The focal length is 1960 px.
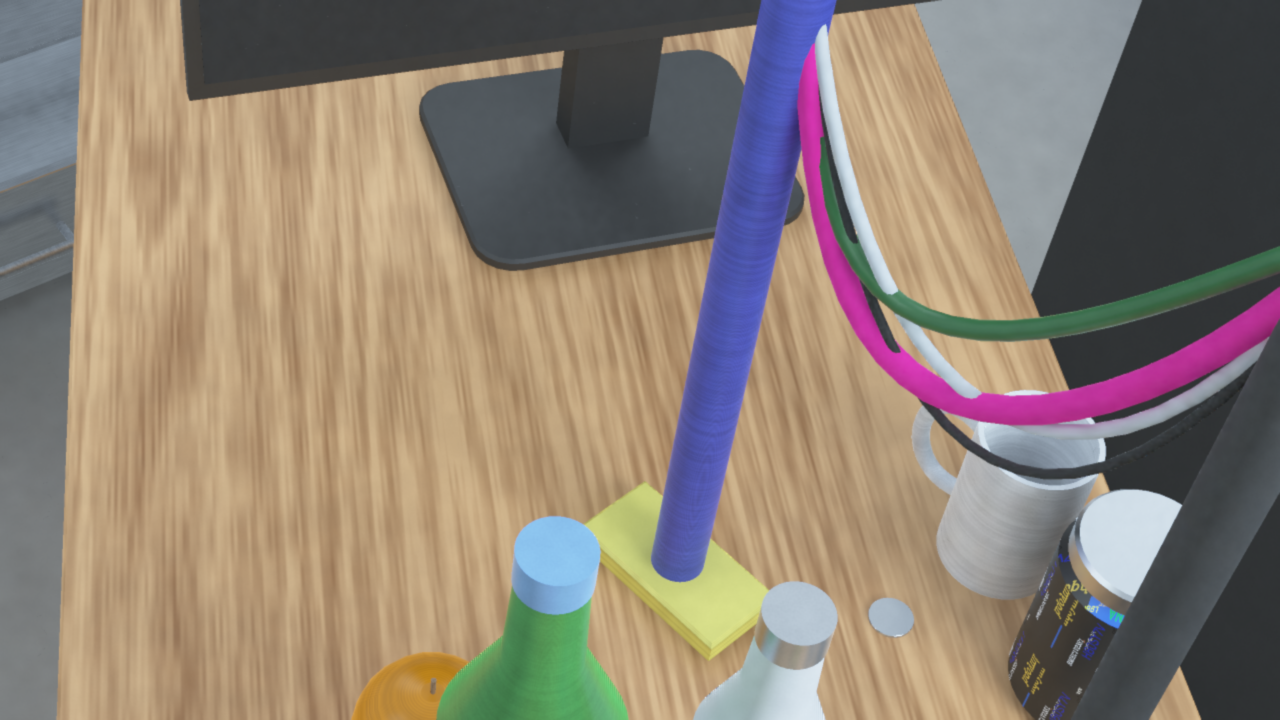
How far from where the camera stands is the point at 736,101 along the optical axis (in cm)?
130.6

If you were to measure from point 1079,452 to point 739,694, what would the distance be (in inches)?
12.82

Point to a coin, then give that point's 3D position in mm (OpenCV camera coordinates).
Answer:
(890,617), at (134, 138, 1049)

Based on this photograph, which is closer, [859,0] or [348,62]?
[348,62]

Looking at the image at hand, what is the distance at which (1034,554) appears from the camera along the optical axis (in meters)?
1.04

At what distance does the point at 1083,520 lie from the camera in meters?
0.95

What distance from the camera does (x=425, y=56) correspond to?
1.15 meters

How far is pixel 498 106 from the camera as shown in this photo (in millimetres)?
1276

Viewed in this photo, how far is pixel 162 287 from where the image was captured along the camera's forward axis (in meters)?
1.15

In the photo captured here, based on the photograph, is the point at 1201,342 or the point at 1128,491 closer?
the point at 1201,342

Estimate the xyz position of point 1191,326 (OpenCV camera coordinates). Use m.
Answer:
(0.503, -0.031, 1.792)

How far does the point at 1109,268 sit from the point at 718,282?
117.1cm

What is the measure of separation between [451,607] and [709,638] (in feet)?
0.44

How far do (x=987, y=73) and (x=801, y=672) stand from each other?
72.08 inches

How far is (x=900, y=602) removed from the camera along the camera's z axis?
1056 millimetres

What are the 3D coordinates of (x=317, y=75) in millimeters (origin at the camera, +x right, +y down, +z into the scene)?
(-186, -164, 1130)

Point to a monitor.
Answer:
(524, 131)

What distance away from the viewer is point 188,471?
1063 millimetres

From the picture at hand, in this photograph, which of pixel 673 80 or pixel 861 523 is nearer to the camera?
pixel 861 523
